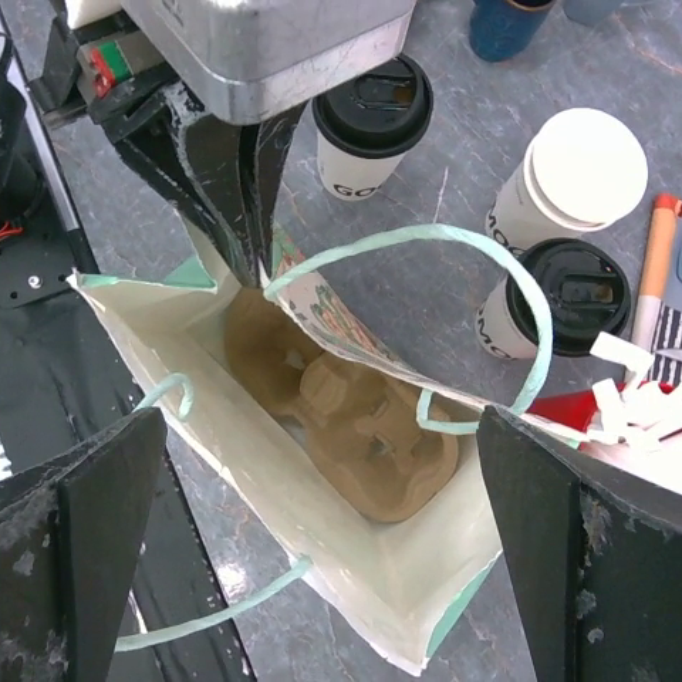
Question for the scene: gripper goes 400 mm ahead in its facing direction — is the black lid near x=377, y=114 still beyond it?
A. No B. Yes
A
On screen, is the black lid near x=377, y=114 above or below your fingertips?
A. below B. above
B
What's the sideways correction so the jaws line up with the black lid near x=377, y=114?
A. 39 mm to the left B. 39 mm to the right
B
